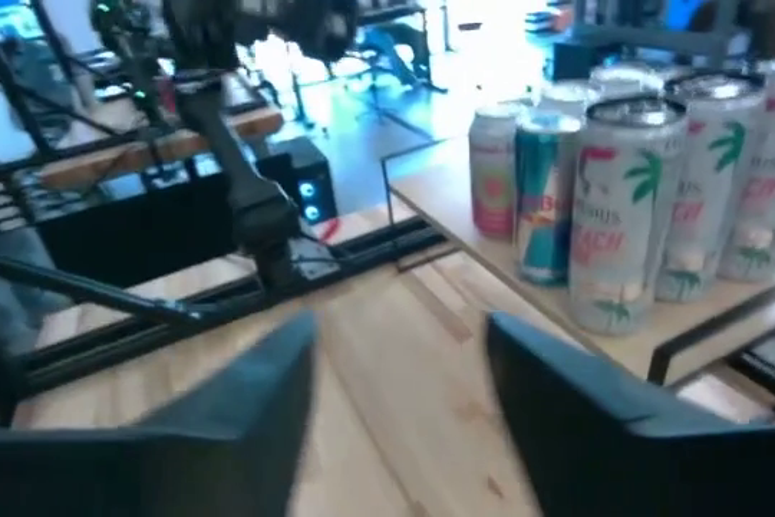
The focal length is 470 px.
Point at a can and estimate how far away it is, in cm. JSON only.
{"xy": [633, 135], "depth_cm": 25.6}
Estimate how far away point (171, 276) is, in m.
0.799
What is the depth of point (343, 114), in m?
4.262
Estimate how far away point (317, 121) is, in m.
3.989
